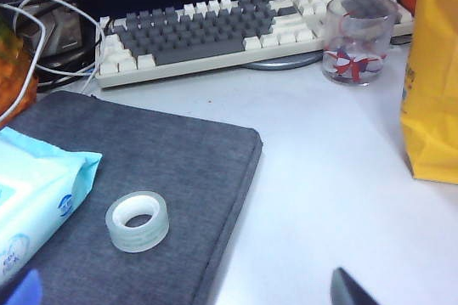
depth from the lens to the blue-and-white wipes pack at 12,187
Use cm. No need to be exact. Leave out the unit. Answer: 29
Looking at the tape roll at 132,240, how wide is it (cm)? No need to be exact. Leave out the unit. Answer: 4
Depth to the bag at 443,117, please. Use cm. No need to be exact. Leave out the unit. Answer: 32
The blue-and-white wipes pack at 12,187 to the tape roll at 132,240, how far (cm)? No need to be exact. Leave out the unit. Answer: 10
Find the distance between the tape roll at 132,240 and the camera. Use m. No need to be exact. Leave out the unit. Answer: 0.28
